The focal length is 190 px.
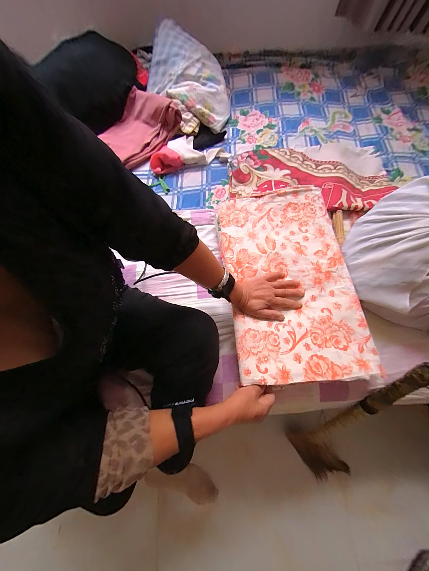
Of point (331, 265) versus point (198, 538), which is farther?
point (198, 538)

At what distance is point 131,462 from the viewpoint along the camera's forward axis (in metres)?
0.259

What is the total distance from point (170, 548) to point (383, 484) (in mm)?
1013

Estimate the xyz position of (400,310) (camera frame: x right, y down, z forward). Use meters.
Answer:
(0.419, 0.057, 0.425)

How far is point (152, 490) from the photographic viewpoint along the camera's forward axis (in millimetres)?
1107

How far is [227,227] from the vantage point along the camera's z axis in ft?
1.742

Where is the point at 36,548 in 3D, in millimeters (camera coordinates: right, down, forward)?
(-797, 1182, 845)

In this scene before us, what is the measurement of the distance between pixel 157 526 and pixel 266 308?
4.386ft

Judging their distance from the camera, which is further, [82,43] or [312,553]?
[312,553]

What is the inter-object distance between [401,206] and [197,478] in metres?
0.874

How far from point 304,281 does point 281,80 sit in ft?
3.480

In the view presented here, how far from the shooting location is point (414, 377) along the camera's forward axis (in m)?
0.368

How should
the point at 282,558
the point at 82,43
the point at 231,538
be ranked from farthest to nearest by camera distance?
1. the point at 231,538
2. the point at 282,558
3. the point at 82,43

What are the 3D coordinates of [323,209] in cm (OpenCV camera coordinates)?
(30.2, -20.9, 52.1)

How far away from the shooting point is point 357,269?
473 mm

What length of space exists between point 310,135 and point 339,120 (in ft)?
0.590

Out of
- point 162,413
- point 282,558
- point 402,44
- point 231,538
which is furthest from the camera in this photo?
point 402,44

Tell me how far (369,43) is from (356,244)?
3.850 feet

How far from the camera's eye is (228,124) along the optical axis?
0.734 meters

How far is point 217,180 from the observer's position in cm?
68.8

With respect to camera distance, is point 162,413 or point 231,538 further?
point 231,538

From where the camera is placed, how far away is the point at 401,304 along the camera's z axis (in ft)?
1.374

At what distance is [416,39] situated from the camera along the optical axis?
0.947m
